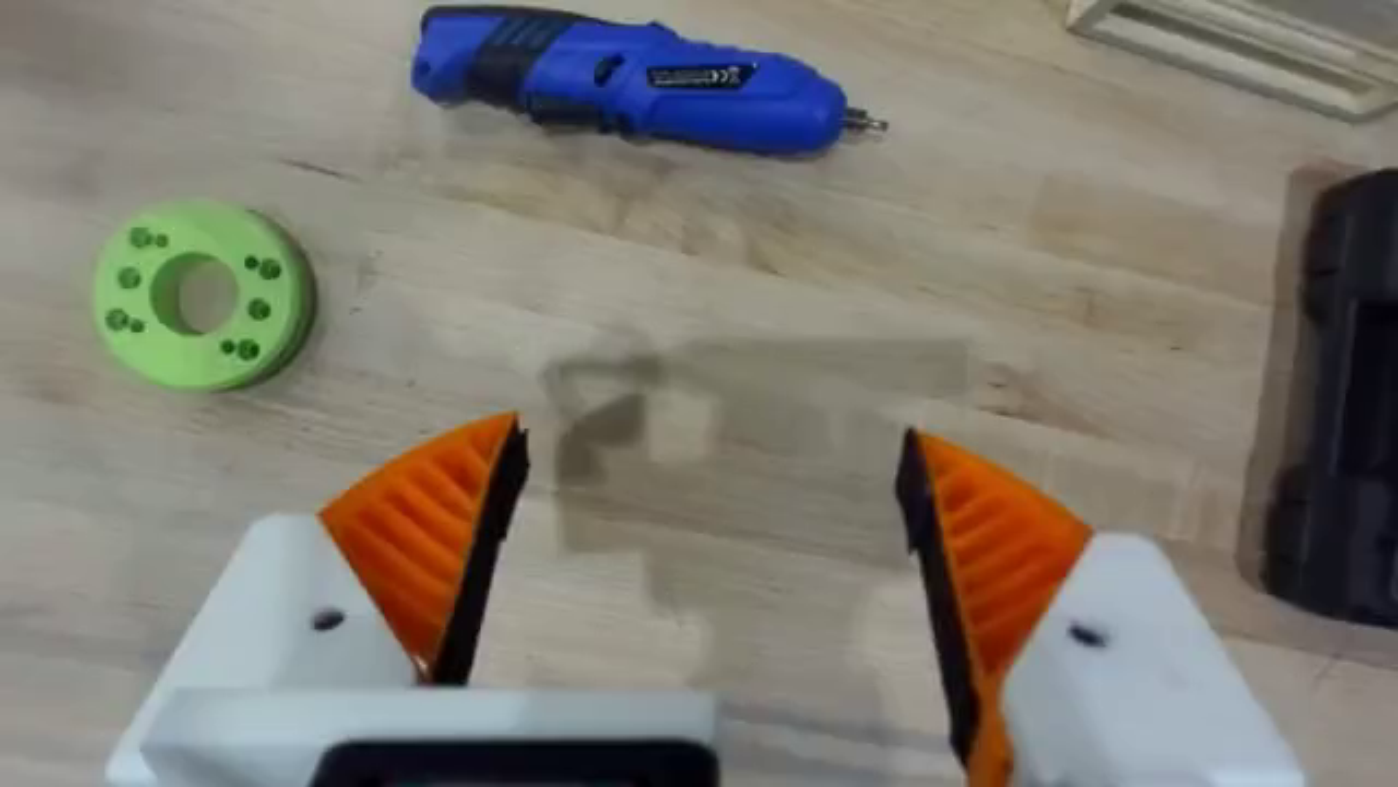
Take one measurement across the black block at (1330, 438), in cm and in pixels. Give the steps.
True span ≈ 22.9 cm
Edges: (1330, 191), (1330, 615)
Apparent span = 615 − 191 = 424 px
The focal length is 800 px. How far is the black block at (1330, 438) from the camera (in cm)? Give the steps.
Distance from the camera = focal length × true span ÷ apparent span = 800 × 22.9 ÷ 424 = 43.2 cm
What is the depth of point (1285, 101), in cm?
45.4
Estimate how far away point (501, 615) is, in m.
0.401
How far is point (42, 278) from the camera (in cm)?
37.8
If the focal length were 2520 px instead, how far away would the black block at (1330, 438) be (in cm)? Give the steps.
Distance from the camera = focal length × true span ÷ apparent span = 2520 × 22.9 ÷ 424 = 136.1 cm
